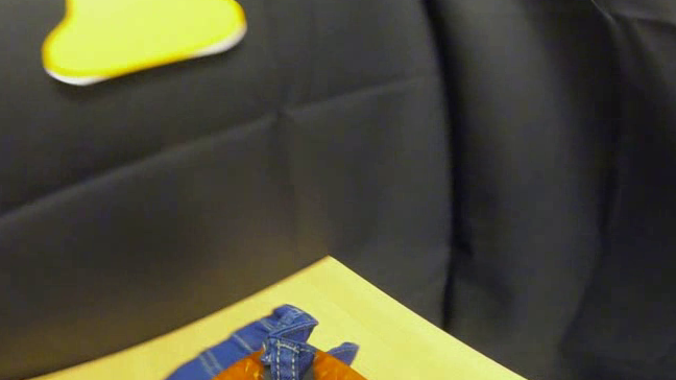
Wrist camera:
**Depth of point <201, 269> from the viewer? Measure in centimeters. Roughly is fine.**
Approximately 35 cm.

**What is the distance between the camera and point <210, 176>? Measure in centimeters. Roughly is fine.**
Approximately 31 cm.

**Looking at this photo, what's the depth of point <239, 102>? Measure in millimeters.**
Approximately 293 mm.

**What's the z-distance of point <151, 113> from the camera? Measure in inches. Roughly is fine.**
Approximately 9 in.

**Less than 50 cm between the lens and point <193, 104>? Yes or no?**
Yes.

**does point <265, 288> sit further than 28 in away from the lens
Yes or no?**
No.

